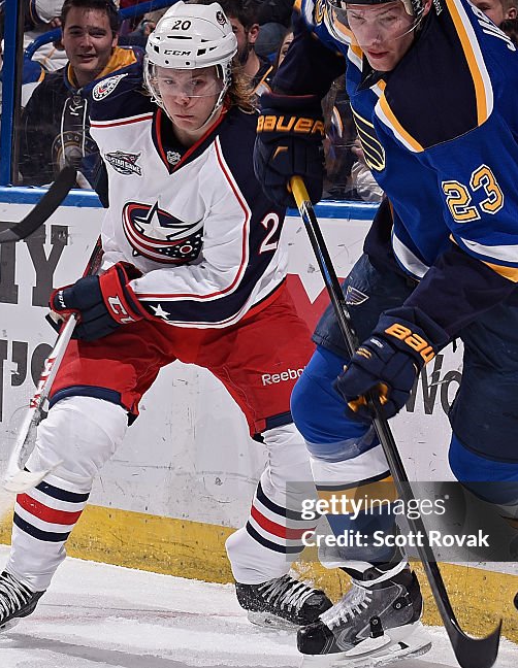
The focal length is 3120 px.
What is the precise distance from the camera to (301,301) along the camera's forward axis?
7.64 metres

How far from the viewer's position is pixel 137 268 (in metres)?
7.17

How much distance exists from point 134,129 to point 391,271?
3.46 ft

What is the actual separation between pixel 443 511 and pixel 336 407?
120cm

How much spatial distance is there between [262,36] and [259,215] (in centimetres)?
167

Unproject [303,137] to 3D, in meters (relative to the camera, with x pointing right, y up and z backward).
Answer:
(0.09, 0.40, -6.29)

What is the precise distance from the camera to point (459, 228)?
5.32m

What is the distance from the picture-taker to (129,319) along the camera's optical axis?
6887 millimetres

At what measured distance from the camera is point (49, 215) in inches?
305

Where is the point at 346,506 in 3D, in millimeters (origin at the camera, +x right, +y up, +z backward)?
(177, -352, -6337)

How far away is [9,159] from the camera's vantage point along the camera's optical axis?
9372mm

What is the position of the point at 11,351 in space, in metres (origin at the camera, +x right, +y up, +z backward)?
(-0.71, -0.05, -8.99)

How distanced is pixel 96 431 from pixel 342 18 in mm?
1293

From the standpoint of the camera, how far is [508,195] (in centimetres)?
530

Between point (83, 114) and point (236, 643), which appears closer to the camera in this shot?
point (236, 643)

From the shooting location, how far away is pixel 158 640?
7.04 meters

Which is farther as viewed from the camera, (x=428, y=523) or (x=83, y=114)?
(x=83, y=114)

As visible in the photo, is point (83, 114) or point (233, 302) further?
point (83, 114)

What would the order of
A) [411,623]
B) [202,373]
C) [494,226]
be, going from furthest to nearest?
[202,373] → [411,623] → [494,226]

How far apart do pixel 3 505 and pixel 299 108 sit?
317cm

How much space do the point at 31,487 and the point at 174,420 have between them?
1.54 m

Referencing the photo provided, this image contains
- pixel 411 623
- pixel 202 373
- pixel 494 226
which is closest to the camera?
pixel 494 226

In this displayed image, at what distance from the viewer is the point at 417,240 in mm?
5888
